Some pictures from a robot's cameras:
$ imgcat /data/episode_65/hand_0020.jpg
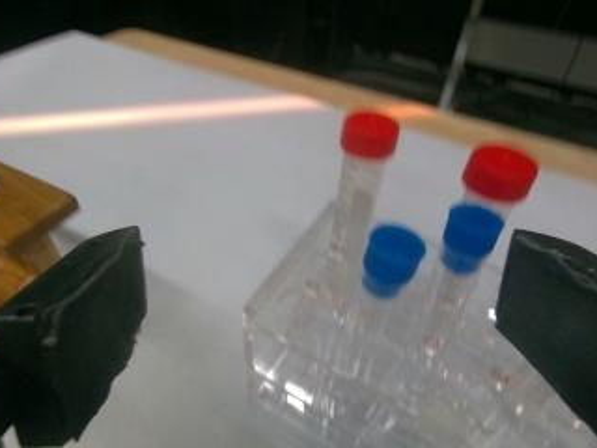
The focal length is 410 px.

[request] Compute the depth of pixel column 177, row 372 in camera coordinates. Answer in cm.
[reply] 20.5 cm.
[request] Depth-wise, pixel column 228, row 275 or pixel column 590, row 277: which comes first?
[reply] Pixel column 590, row 277.
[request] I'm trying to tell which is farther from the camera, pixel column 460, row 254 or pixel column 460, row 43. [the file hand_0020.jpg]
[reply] Pixel column 460, row 43.
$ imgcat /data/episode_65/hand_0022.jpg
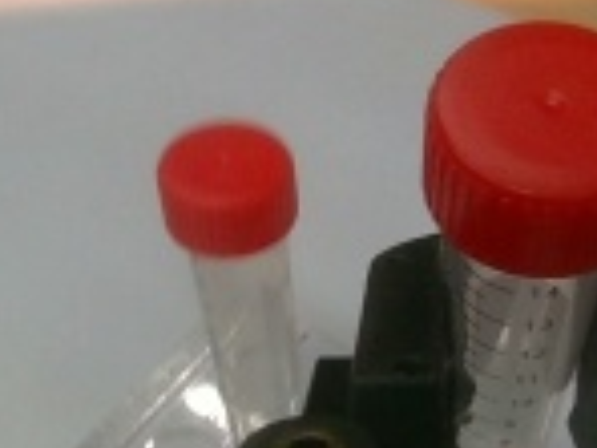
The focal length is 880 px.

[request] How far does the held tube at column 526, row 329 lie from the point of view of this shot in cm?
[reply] 7.4 cm.
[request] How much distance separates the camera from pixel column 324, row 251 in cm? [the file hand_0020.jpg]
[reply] 17.8 cm.
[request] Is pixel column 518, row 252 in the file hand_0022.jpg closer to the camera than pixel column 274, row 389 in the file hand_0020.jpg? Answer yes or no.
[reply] Yes.
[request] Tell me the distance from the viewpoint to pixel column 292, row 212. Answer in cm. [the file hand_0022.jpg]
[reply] 13.8 cm.
